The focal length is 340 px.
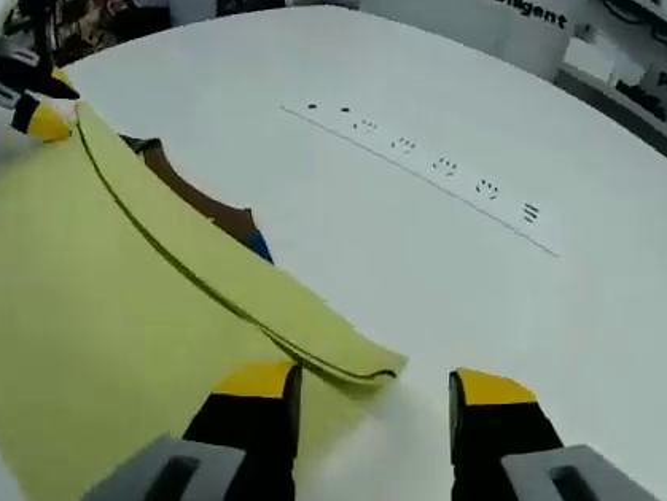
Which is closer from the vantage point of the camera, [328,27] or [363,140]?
[363,140]

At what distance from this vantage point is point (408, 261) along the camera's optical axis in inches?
7.83

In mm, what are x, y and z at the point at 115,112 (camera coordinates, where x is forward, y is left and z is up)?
(283, 240, 139)

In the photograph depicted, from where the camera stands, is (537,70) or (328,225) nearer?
(328,225)

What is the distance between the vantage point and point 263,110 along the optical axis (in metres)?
0.301

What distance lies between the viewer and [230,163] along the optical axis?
0.242 meters

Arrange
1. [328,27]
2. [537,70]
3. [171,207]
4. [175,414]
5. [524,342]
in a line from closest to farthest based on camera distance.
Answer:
[175,414], [524,342], [171,207], [328,27], [537,70]

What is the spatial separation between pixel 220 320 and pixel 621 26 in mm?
2552

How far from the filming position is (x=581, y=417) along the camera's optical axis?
13.3cm

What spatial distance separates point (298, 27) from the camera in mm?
553

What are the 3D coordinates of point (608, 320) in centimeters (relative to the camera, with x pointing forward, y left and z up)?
(17.8, -19.5, -5.7)

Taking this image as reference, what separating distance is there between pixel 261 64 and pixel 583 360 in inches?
18.37

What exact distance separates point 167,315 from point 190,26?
660mm

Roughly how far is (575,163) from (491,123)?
12.3cm

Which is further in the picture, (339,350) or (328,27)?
(328,27)

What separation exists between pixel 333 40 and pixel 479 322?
0.535 meters

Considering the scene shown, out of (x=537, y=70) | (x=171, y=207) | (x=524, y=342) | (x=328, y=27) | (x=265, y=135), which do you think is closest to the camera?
(x=524, y=342)

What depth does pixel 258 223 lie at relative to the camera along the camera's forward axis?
0.674 feet

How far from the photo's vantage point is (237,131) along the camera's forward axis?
272 millimetres

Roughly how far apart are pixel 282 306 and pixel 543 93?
0.653 m

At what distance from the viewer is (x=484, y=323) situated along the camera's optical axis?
0.569ft

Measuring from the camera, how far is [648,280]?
20.7 centimetres

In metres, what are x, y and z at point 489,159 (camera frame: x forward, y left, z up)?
(0.293, -0.152, 0.087)
